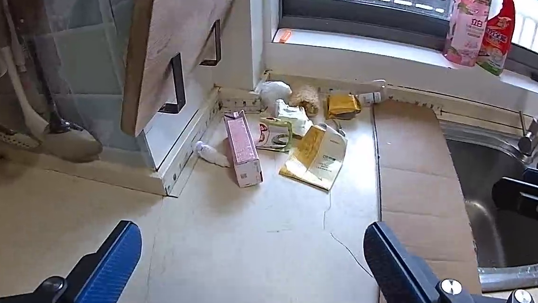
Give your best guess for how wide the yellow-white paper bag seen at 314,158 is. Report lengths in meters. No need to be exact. roughly 0.09m
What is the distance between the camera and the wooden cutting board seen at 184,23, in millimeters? roughly 311mm
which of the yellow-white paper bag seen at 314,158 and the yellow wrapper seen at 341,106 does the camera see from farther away the yellow wrapper
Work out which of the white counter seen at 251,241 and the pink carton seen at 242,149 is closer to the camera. the white counter
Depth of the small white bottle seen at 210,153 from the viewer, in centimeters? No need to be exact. roughly 50cm
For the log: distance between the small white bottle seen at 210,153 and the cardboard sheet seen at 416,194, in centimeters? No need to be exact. roughly 36cm
